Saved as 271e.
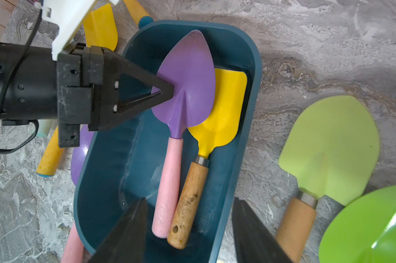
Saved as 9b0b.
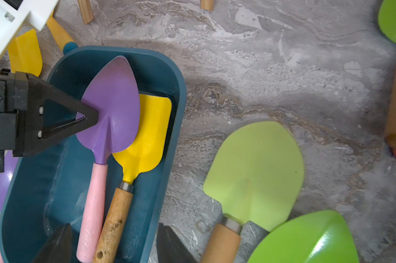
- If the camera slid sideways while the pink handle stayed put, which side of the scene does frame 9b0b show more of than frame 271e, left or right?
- Right.
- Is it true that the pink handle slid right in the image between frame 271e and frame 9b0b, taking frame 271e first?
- No.
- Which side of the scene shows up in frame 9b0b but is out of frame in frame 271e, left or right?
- Right.
